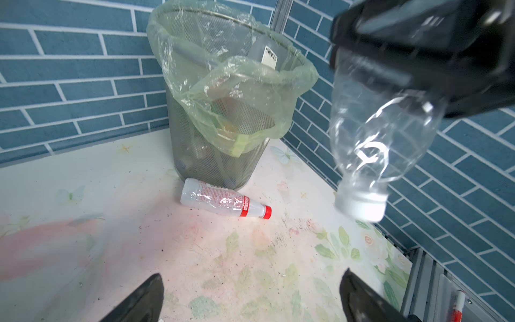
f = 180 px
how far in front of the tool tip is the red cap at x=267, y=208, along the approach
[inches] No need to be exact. 11
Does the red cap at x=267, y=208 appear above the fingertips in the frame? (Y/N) Y
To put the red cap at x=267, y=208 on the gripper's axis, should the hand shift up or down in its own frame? down
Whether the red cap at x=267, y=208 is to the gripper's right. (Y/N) Y
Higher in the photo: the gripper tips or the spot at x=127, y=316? the gripper tips
